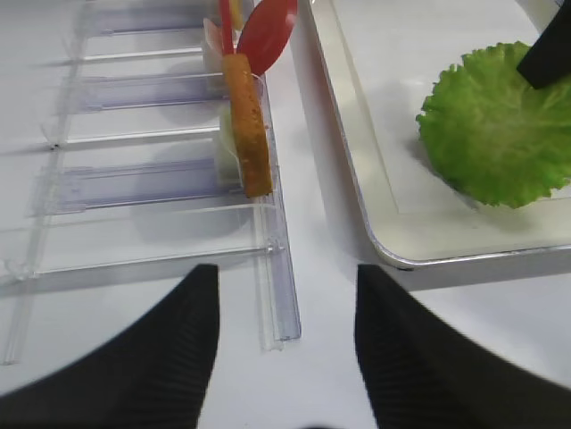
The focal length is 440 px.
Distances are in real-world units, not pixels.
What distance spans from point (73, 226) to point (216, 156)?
0.13 metres

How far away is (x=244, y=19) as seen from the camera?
46.2 cm

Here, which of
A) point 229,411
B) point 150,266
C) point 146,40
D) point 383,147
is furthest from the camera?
point 146,40

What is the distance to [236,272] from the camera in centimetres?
33.4

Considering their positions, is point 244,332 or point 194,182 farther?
point 194,182

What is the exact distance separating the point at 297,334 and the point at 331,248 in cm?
7.3

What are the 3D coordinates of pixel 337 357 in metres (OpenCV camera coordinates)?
(0.035, 0.110, 0.297)

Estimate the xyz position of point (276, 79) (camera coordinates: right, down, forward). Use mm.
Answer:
(-11, -117, 449)

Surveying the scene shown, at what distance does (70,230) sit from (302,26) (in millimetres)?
318

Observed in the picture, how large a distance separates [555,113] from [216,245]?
27.2cm

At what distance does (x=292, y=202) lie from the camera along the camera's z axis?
14.58 inches

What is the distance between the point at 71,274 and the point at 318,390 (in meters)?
0.20

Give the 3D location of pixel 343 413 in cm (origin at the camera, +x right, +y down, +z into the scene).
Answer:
(3.5, 13.7, 27.6)

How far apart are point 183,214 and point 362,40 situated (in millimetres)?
272

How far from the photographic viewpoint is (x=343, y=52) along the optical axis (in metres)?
0.46

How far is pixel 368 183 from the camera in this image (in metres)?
0.36

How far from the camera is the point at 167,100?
437 millimetres

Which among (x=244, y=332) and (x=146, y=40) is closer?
(x=244, y=332)

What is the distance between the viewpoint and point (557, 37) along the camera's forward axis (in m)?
0.30

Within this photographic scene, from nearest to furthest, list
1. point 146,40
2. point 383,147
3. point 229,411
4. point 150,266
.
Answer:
1. point 229,411
2. point 150,266
3. point 383,147
4. point 146,40

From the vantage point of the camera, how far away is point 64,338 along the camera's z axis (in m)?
0.31

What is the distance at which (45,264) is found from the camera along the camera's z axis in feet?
1.13

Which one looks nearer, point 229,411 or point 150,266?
point 229,411
